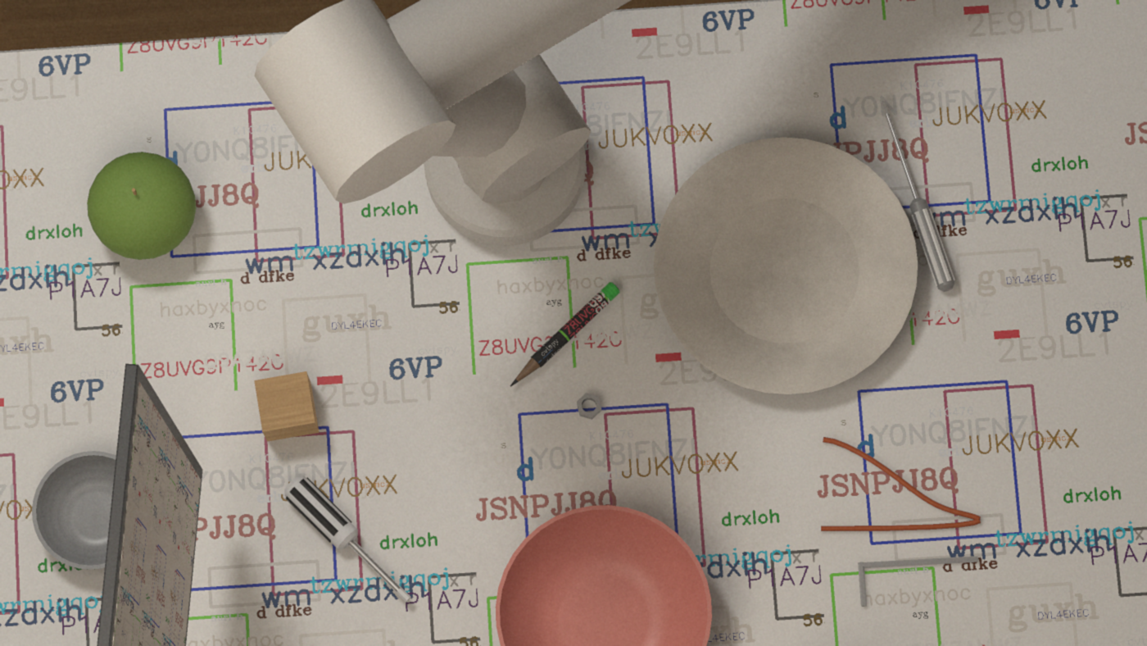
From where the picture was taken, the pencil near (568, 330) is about 269 cm away.
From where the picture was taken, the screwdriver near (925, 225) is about 270 cm away.
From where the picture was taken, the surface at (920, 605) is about 265 cm away.
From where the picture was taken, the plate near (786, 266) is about 270 cm away.
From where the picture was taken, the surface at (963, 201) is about 272 cm away.
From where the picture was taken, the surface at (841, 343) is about 269 cm away.
